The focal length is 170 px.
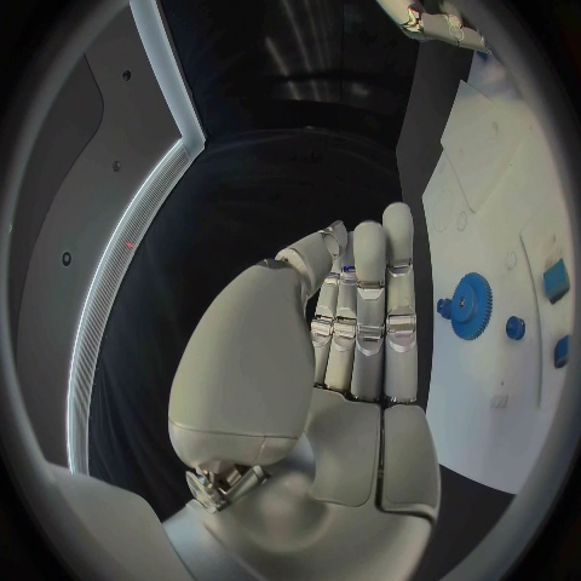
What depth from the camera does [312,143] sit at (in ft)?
2.565

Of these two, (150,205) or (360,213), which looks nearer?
(360,213)

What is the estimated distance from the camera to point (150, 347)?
20.53 inches

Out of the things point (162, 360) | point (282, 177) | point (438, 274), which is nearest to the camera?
point (438, 274)

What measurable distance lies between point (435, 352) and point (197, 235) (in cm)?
87.4

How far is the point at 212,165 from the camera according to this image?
903 millimetres

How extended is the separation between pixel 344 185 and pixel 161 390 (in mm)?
993

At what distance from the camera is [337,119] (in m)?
0.771

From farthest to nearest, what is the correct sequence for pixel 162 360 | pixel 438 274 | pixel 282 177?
pixel 282 177, pixel 162 360, pixel 438 274

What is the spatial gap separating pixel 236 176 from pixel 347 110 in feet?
2.369

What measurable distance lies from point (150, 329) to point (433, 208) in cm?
97.7

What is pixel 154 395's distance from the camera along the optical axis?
454 mm

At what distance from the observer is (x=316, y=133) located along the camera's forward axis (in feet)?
2.684

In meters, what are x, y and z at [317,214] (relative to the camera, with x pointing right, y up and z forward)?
(0.097, 0.234, 0.607)

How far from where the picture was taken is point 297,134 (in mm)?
843

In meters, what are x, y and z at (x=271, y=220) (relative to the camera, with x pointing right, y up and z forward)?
(-0.083, 0.224, 0.636)

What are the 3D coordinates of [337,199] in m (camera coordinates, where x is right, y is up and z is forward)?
(0.181, 0.298, 0.618)

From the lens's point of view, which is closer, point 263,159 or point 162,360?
point 162,360

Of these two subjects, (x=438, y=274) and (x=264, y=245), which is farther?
(x=264, y=245)

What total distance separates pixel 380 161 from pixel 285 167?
0.486 m

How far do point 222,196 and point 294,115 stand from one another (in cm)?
63.7

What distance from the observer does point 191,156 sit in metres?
1.011

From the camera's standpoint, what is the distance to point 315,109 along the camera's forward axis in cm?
76.8
